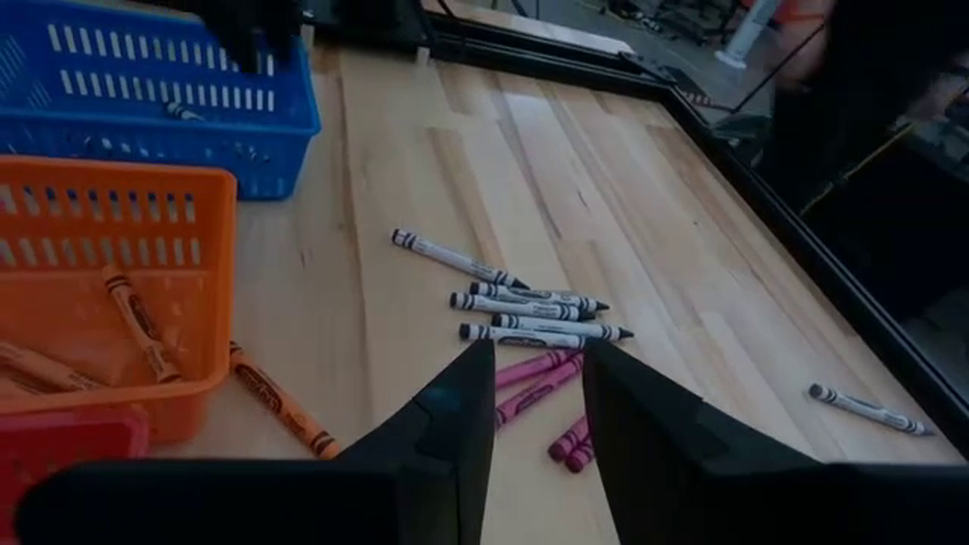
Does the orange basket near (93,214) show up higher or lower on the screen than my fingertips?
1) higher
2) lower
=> 1
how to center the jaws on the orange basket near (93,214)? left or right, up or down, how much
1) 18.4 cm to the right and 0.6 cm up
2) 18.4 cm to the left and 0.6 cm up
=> 2
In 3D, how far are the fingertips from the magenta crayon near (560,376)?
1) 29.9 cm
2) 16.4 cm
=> 2
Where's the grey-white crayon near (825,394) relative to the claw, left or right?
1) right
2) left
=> 1
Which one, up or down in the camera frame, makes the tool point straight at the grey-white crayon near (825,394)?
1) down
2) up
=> 1
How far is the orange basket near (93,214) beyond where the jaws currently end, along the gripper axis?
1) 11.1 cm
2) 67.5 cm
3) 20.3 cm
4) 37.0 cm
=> 1
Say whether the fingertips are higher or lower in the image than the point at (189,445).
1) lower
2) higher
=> 2
